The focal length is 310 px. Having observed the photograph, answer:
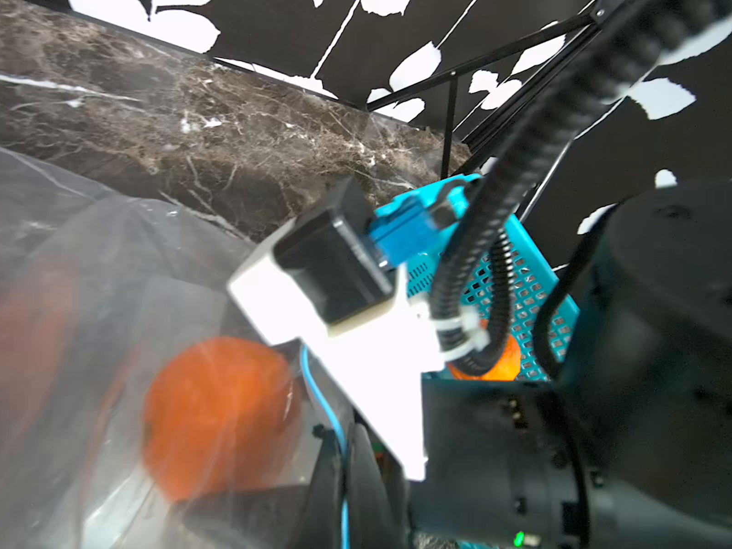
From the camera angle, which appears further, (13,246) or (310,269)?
(13,246)

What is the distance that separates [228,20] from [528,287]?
445 millimetres

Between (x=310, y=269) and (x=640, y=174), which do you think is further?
(x=640, y=174)

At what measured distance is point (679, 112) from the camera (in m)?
0.55

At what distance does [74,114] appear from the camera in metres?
0.21

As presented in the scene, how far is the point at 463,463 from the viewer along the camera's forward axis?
0.383 ft

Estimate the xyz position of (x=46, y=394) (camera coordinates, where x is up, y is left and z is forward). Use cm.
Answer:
(-5.8, 16.6, 14.6)

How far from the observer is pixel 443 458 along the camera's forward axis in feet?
0.39

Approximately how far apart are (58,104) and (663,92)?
0.83 metres

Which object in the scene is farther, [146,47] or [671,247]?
[146,47]

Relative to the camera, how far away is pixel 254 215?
0.27 metres

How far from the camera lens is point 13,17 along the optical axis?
206 mm

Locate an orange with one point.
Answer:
(220,412)

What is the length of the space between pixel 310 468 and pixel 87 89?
310mm

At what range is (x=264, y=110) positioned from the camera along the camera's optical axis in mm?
341

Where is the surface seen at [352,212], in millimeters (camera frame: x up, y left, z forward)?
(17, 4, 90)

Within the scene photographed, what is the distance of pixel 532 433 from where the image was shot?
118 mm

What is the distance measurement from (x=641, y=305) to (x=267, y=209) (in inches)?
10.71
